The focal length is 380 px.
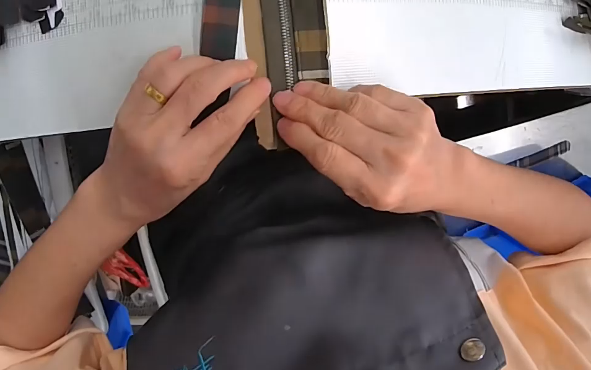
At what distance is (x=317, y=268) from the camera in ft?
0.79

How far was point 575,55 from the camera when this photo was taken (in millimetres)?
269

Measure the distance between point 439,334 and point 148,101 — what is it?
0.21m

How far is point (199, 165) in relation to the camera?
20.3cm

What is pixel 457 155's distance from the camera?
0.24 metres

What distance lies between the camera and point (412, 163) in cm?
20.0

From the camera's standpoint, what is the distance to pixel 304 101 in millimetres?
227

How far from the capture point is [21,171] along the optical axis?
33.9cm

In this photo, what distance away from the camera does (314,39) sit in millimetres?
228

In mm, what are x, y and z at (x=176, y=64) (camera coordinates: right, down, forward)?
(-65, -65, 194)

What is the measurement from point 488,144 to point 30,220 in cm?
66.0

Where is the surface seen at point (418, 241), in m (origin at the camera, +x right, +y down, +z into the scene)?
(0.083, 0.039, 0.250)

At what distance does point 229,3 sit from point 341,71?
84 millimetres

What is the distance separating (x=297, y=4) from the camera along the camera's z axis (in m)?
0.22

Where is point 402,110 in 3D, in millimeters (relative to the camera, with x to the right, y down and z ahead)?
(61, -41, 209)
